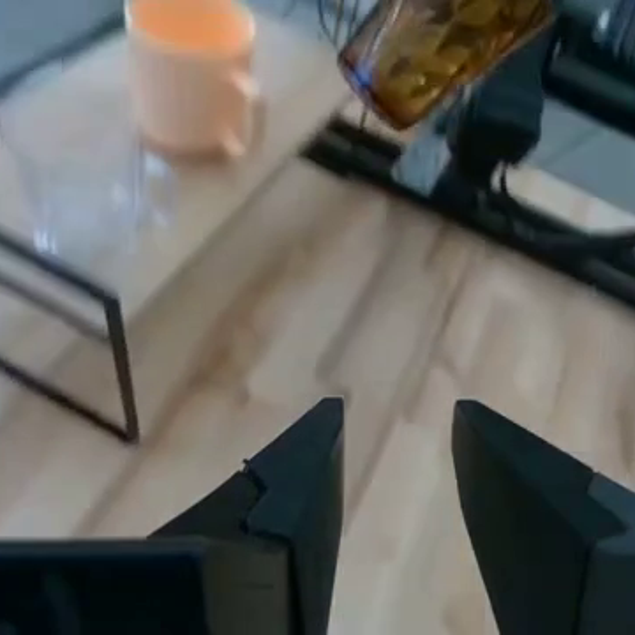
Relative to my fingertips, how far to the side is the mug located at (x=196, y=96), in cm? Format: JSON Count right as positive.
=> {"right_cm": -11.5}
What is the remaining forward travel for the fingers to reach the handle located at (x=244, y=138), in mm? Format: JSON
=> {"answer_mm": 373}
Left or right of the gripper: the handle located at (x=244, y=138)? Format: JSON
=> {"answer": "left"}
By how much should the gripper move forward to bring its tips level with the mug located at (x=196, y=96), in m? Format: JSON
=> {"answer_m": 0.319}
